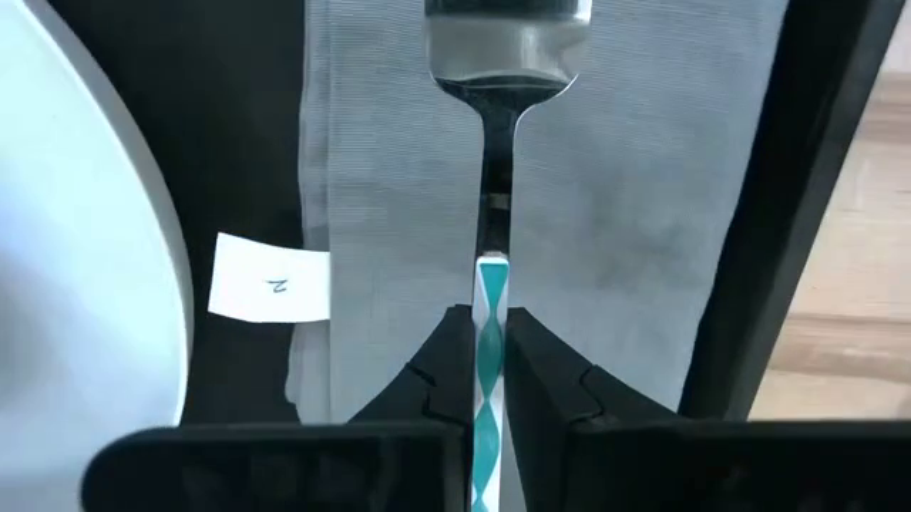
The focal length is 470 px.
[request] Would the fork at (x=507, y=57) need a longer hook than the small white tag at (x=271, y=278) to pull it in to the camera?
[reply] no
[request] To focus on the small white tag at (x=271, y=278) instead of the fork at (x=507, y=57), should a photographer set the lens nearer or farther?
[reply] farther
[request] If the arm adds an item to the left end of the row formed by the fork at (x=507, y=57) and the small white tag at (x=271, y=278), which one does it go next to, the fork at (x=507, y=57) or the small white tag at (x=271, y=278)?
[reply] the small white tag
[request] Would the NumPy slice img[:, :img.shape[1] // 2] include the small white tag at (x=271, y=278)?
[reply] yes
